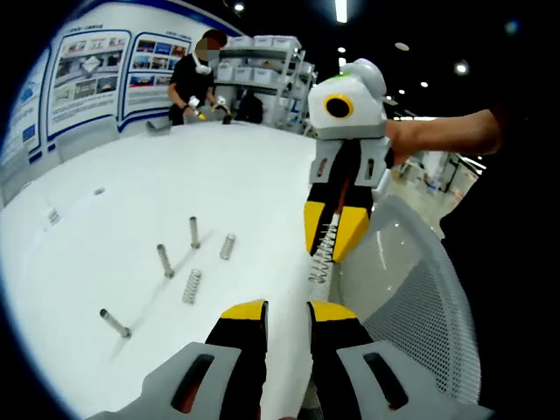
closer to viewer the point at [262, 136] vs the point at [374, 141]:
The point at [374, 141].
closer to viewer the point at [422, 177] vs the point at [430, 256]:
The point at [430, 256].
closer to viewer the point at [163, 91] vs the point at [373, 283]:
The point at [373, 283].
the point at [180, 276] z-depth:
23 centimeters.
3D distance between the point at [422, 177] and the point at [373, 283]:
610 centimeters.
